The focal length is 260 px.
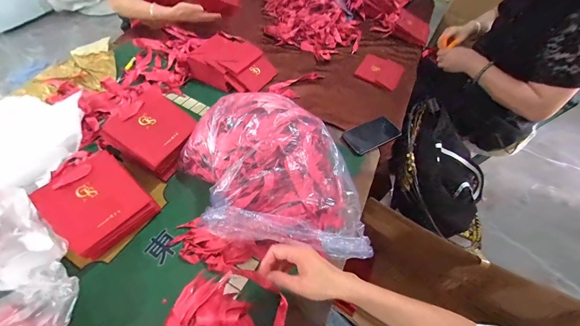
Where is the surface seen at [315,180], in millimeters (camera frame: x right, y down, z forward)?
(54, 38, 545)

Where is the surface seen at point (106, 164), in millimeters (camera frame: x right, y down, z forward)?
(-353, 3, 498)

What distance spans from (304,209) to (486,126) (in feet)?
2.80

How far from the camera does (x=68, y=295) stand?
396mm

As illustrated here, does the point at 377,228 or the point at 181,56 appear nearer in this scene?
the point at 181,56

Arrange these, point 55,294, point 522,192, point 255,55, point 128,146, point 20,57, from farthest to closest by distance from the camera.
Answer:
point 20,57
point 522,192
point 255,55
point 128,146
point 55,294

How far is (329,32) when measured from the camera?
0.93m

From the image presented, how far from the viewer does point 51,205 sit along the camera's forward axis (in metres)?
0.45

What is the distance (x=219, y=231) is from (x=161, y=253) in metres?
0.14

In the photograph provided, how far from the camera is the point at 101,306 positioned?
47.8 cm

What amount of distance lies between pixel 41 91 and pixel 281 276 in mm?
808

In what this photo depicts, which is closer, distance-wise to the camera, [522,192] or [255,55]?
[255,55]

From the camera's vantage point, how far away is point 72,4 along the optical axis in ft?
5.42

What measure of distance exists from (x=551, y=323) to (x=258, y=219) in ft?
3.01

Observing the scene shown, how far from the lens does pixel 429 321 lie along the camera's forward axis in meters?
0.36

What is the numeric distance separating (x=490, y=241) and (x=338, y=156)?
102.3 cm

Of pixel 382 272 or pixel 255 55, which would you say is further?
pixel 382 272

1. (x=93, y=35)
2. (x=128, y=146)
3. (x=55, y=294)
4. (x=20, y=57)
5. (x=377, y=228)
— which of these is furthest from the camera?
(x=93, y=35)

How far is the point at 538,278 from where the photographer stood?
3.501ft

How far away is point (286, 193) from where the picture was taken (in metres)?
0.51

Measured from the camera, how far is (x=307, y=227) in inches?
19.41

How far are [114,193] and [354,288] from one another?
0.45m

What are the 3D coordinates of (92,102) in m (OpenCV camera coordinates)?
(-0.499, -0.152, 0.654)
